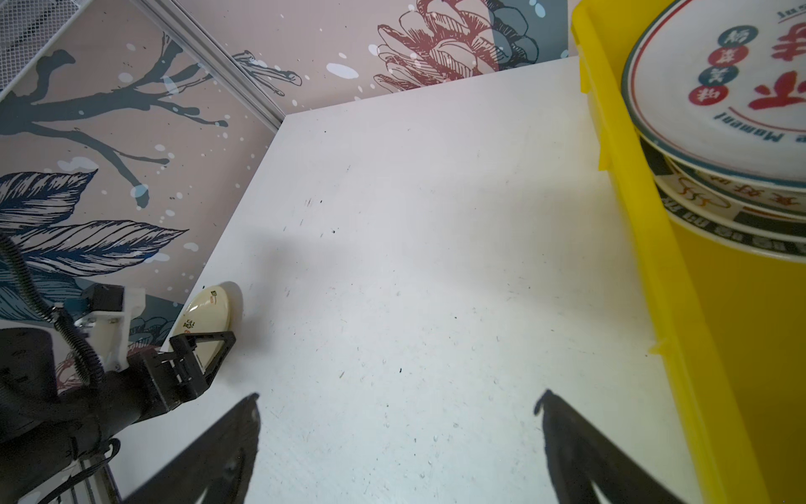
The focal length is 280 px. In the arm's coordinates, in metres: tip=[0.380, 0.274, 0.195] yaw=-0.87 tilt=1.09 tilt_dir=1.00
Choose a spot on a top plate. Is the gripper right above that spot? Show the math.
Top plate: pixel (715, 70)
Where the gripper would land: (507, 420)
Error right in the image: about 0.188 m
Error up in the image: about 0.187 m
Image right, in the arm's axes = (cos(yaw), sin(yaw)) = (cos(-0.87), sin(-0.87)) = (0.645, -0.764)
Image up, in the arm's axes = (-sin(yaw), cos(yaw)) = (0.764, 0.645)
Move = error right * image right + error up * image up = 0.188 * (0.645, -0.764) + 0.187 * (0.764, 0.645) = (0.264, -0.023) m
Target = tip + move = (0.380, 0.274) + (0.264, -0.023) = (0.644, 0.251) m
Distance to move = sqrt(0.264^2 + (-0.023)^2) = 0.265 m
Lined up (within 0.02 m)? 0.265 >= 0.02, so no
